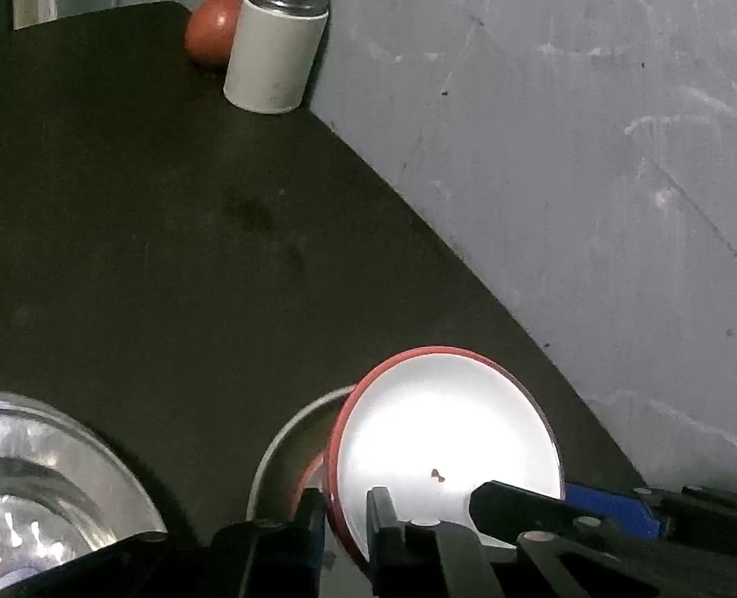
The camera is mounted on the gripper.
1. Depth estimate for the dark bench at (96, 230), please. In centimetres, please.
27.7
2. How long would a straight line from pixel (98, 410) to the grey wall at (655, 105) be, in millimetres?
312
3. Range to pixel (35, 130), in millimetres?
313
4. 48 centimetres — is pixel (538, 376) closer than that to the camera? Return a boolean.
true
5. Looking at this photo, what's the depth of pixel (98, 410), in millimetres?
215
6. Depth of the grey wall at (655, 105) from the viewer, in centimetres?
22.8
